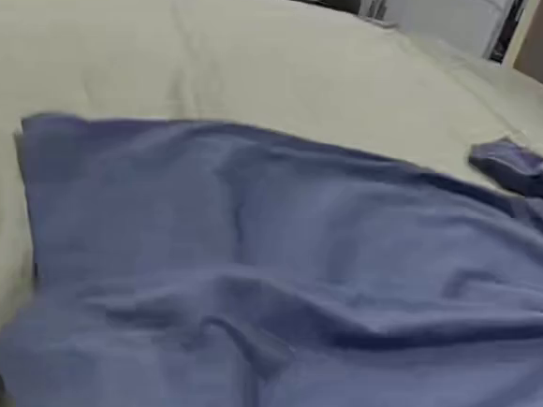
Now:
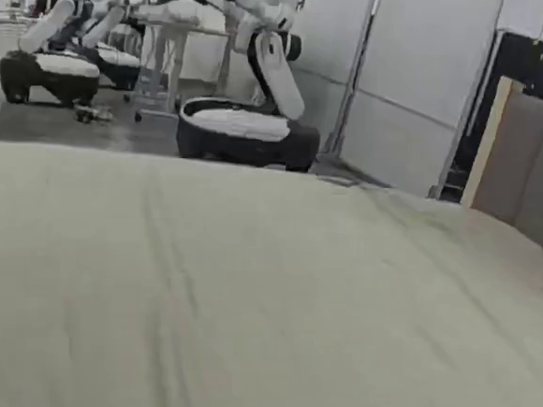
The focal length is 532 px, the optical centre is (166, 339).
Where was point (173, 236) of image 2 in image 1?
[202, 32]
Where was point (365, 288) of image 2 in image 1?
[398, 95]
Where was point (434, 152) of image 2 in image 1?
[479, 28]
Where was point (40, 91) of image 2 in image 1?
out of view
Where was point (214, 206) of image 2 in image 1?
[246, 19]
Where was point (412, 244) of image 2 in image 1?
[448, 78]
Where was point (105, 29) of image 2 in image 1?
out of view
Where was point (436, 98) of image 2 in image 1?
out of view
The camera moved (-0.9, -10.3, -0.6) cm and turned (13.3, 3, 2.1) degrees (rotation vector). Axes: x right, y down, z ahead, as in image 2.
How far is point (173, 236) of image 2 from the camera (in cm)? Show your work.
Same point in image 1: (202, 32)
Lens distortion: too large to triangulate
Estimated depth ≈ 66.3 cm
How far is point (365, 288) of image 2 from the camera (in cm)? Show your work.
Same point in image 1: (398, 95)
Lens distortion: too large to triangulate
Estimated depth ≈ 64.2 cm
